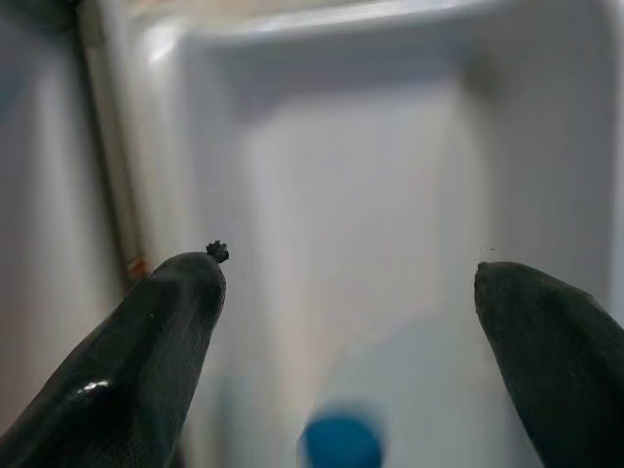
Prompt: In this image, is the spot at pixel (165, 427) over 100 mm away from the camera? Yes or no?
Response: No.

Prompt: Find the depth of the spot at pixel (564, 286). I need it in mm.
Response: Roughly 76 mm from the viewpoint.

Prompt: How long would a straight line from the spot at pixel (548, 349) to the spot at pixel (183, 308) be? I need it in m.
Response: Best guess: 0.066 m.

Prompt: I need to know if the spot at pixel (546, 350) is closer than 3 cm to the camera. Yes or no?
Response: No.

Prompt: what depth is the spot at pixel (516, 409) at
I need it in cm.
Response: It's roughly 7.8 cm from the lens.

